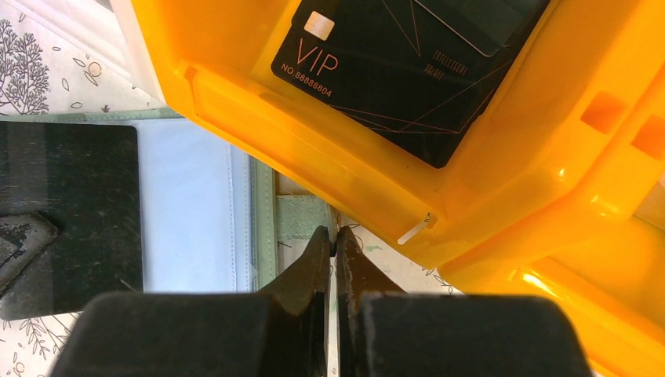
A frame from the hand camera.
- How much farther away does the spot at pixel (96, 268) sit than the spot at pixel (607, 357)?
- Approximately 2 inches.
- Work out how far the spot at pixel (549, 38) is from the camera's viewpoint.
- Approximately 4 inches.
- Which object has the greater depth, the spot at pixel (479, 171) or the spot at pixel (442, 188)?
- The spot at pixel (442, 188).
- How far is the spot at pixel (219, 271) from me, looking through this camera?
- Approximately 6 inches.
